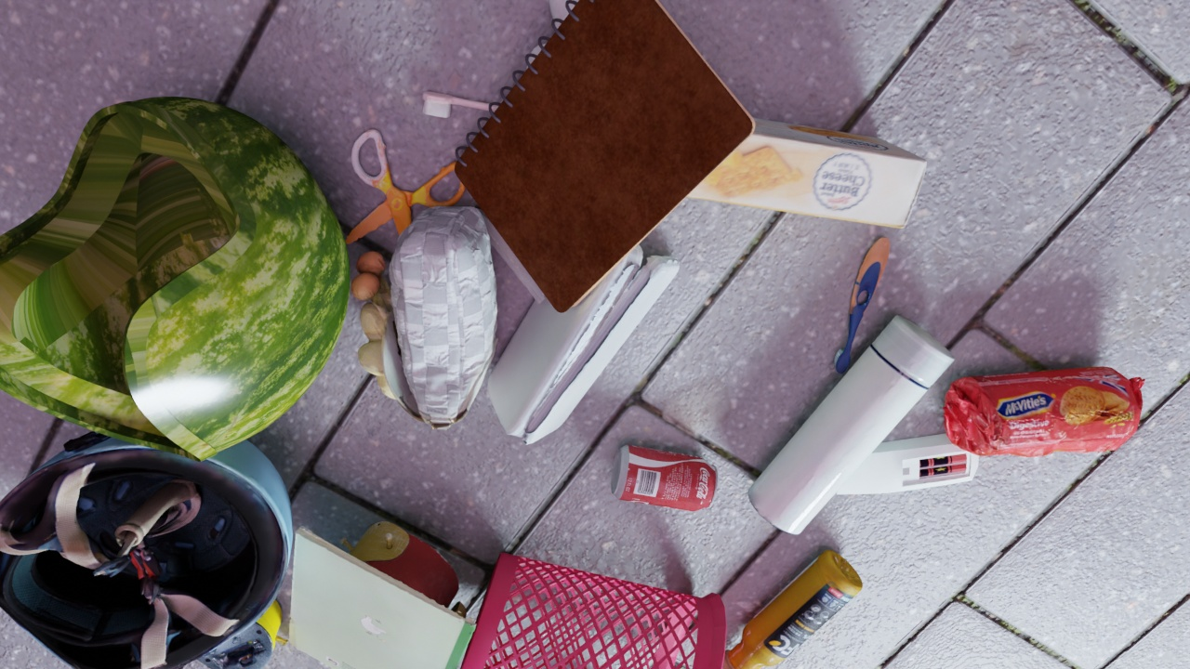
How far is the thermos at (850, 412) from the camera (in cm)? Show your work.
Edge pixels: (947, 349), (788, 533)
Real span parallel to the image plane ≈ 23.2 cm
Span in the image = √((947 - 788)² + (533 - 349)²) = 243 px
Focal length ≈ 850 px
Depth = focal length · real span / span in the image = 850 · 23.2 / 243 = 81.2 cm
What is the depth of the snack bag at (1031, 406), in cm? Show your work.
Edge pixels: (944, 419), (1142, 404)
Real span parallel to the image plane ≈ 18.8 cm
Span in the image = √((1142 - 944)² + (419 - 404)²) = 199 px
Depth = focal length · real span / span in the image = 850 · 18.8 / 199 = 80.3 cm
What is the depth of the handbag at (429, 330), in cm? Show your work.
Edge pixels: (448, 206), (433, 427)
Real span parallel to the image plane ≈ 18.7 cm
Span in the image = √((448 - 433)² + (427 - 206)²) = 222 px
Depth = focal length · real span / span in the image = 850 · 18.7 / 222 = 71.6 cm
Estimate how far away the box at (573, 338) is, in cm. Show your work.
Edge pixels: (640, 246), (503, 428)
Real span parallel to the image plane ≈ 20.3 cm
Span in the image = √((640 - 503)² + (428 - 246)²) = 228 px
Depth = focal length · real span / span in the image = 850 · 20.3 / 228 = 75.7 cm
